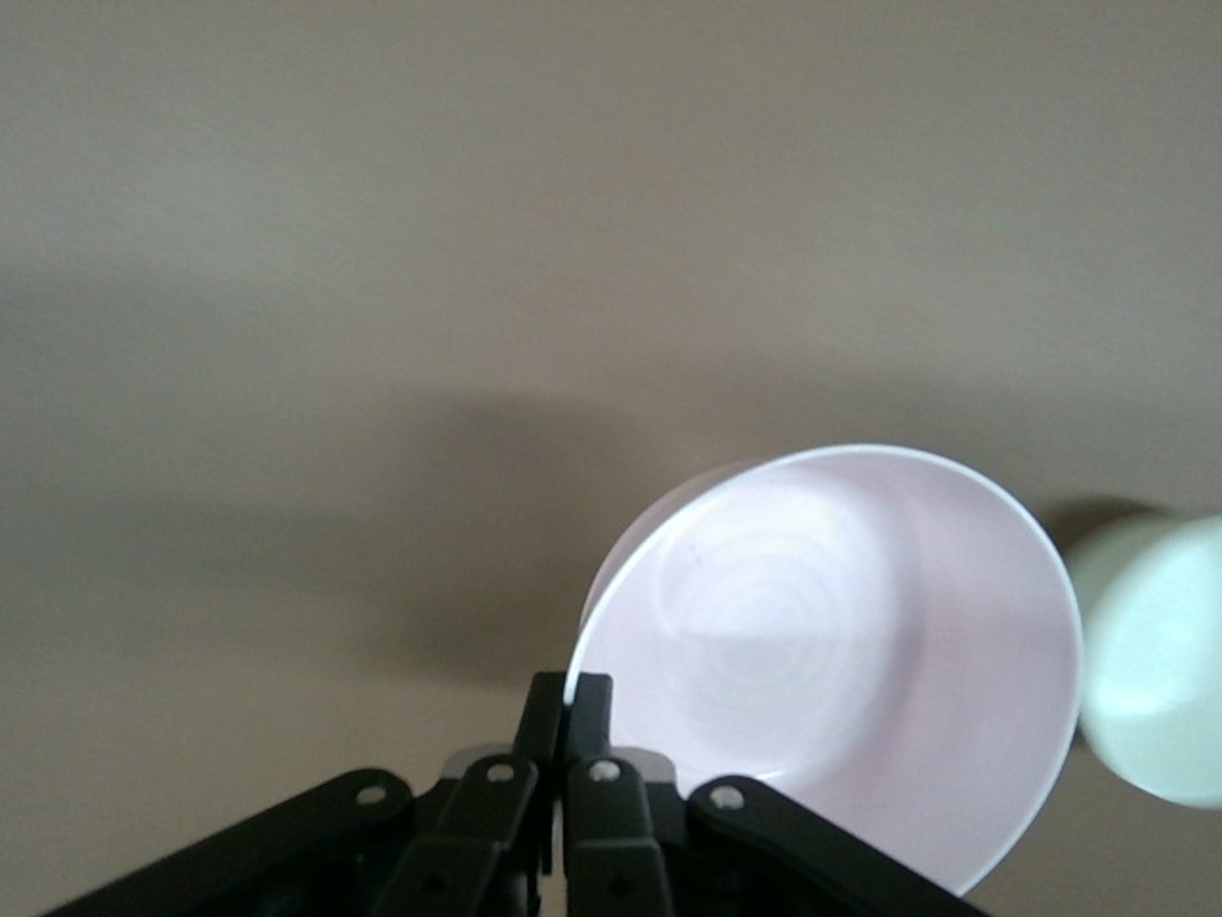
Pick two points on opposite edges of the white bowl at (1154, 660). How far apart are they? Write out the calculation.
True span ≈ 10.9 cm
Edges: (1144, 516), (1144, 789)
Span in pixels = 789 - 516 = 273 px
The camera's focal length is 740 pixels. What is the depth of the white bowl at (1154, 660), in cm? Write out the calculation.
Distance from the camera = focal length * true span / span in pixels = 740 * 10.9 / 273 = 29.5 cm
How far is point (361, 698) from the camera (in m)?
0.304
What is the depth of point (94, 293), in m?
0.265
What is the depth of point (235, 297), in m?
0.270
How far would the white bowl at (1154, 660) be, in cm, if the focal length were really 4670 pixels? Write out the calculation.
Distance from the camera = focal length * true span / span in pixels = 4670 * 10.9 / 273 = 186.5 cm
